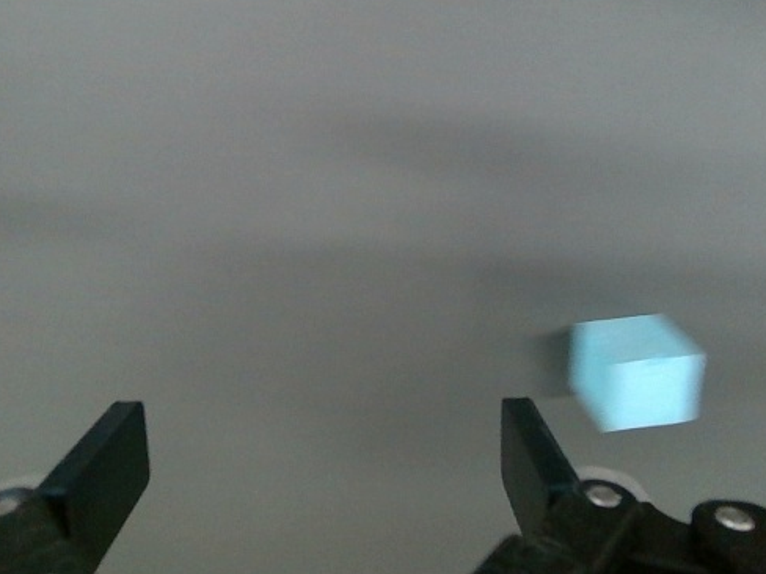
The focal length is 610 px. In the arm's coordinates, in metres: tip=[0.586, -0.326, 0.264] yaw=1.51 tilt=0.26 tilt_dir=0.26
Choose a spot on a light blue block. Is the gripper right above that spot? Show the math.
Light blue block: at (636, 370)
Where the gripper would land: (316, 174)
Error right in the image ≈ 0.225 m
Error up in the image ≈ -0.145 m
Image right, in the arm's axes = (cos(yaw), sin(yaw)) = (cos(1.51), sin(1.51)) = (0.061, 0.998)
Image up, in the arm's axes = (-sin(yaw), cos(yaw)) = (-0.998, 0.061)
Move = error right × image right + error up × image up = 0.225 × (0.061, 0.998) + (-0.145) × (-0.998, 0.061) = (0.158, 0.216) m
New position = tip + move = (0.586, -0.326) + (0.158, 0.216) = (0.744, -0.110) m
Distance to move = √(0.158² + 0.216²) = 0.268 m
Lined up (within 0.02 m)? 0.268 ≥ 0.02, so no
